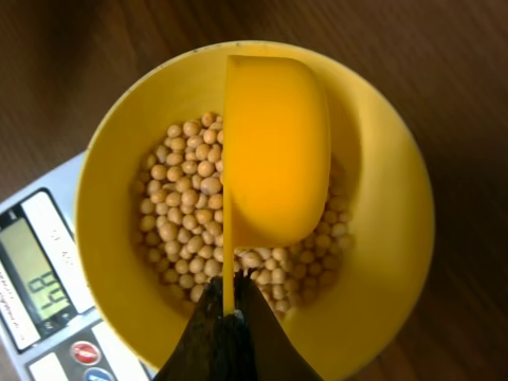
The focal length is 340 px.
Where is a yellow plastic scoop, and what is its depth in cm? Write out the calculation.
Position in the image: (278, 142)
Edge pixels: (224, 184), (327, 185)
Apparent size = sqrt((327 - 224)^2 + (185 - 184)^2) = 103 px
Actual size: about 2.9 cm
Distance from the camera = focal length * actual size / apparent size = 340 * 2.9 / 103 = 9.6 cm
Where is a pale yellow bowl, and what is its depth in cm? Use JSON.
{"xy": [342, 329], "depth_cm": 12.0}
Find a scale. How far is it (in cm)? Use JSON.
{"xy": [17, 249], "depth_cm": 17.4}
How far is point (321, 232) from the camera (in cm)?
14.4
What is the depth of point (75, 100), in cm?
19.9
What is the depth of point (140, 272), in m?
0.135
